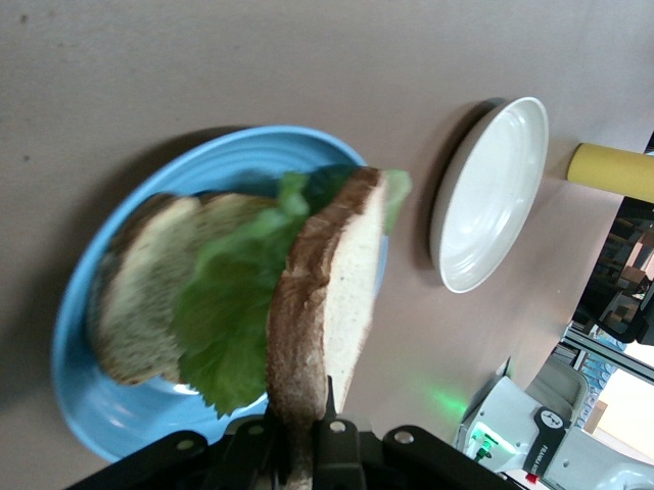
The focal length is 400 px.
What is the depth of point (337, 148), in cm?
21.7
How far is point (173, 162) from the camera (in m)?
0.16
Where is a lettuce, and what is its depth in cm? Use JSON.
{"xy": [240, 306], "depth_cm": 17.0}
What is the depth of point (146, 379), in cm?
18.8
